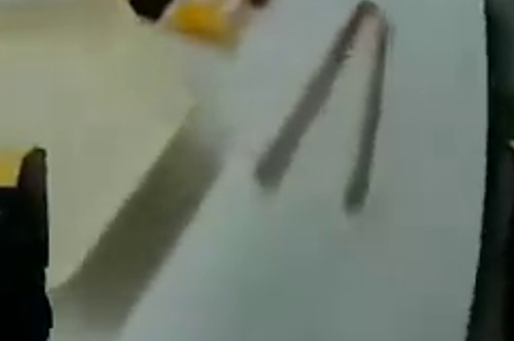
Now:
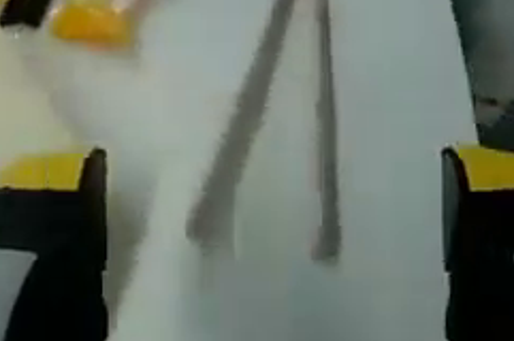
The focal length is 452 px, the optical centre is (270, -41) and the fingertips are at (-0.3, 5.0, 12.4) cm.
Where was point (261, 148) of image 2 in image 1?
[318, 125]
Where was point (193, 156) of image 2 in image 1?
[267, 123]
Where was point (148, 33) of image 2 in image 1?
[246, 35]
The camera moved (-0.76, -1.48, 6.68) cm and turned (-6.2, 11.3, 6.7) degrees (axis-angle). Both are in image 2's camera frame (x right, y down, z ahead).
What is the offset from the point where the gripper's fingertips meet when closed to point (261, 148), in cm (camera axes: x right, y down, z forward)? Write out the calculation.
In image 1: (318, 125)
Lens distortion: large, but it mostly cancels out here
Without the rotation = (318, 125) rotated by (6.2, -11.3, -6.7) degrees = (244, 69)
Disparity in y = 69 - 148 = -79 px
Pixels from centre = 69 - (-41) = 110 px
Depth = (focal length * move down - pixels from centre * move ahead) / disparity = (452 * (-1.48) - 110 * 6.68) / (-79) = (-668.96 - 734.8) / (-79) = -1403.76 / (-79) = 17.8 cm
Right of the camera ≈ -0.4 cm
Down from the camera ≈ 7.9 cm
From the fingertips = (right, down, depth) - fingertips = (-0.4, 7.9, 17.8) - (-0.3, 5.0, 12.4) = (-0.1, 2.9, 5.4) cm
Would closing now pinch that exact spot? no
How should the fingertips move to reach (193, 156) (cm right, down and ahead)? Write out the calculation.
In image 1: (267, 123)
Lens distortion: too large to triangulate
Depth ≈ 17.1 cm
Right of the camera ≈ -3.2 cm
Down from the camera ≈ 8.1 cm
From the fingertips = (right, down, depth) - fingertips = (-3.2, 8.1, 17.1) - (-0.3, 5.0, 12.4) = (-2.9, 3.1, 4.7) cm
Would closing now pinch that exact spot? no
